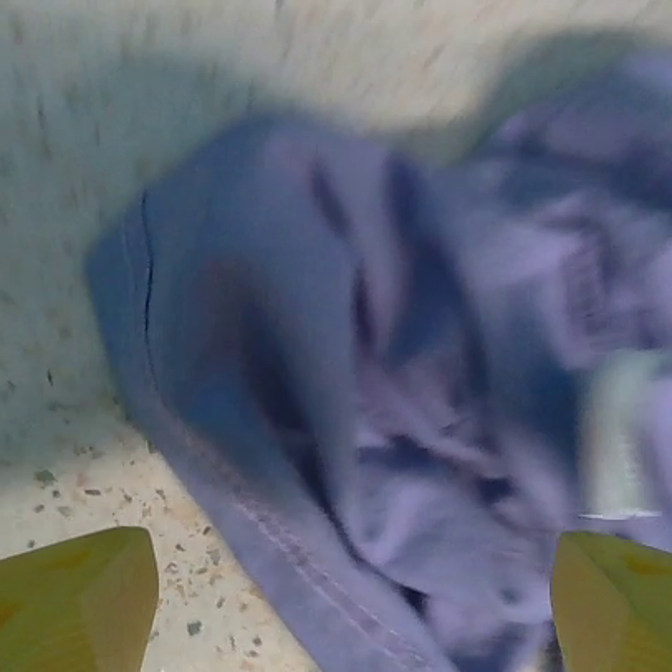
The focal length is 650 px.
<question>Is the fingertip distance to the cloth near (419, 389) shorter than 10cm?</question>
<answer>Yes.</answer>
